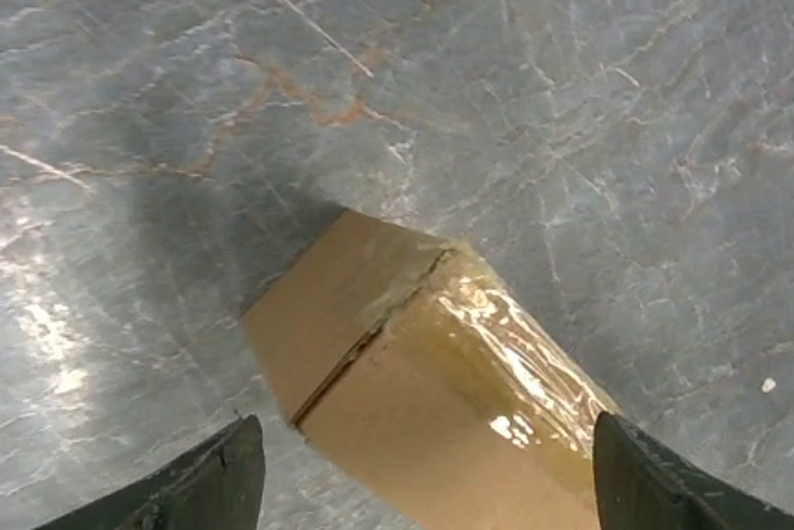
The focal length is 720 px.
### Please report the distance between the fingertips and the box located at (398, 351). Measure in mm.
19 mm

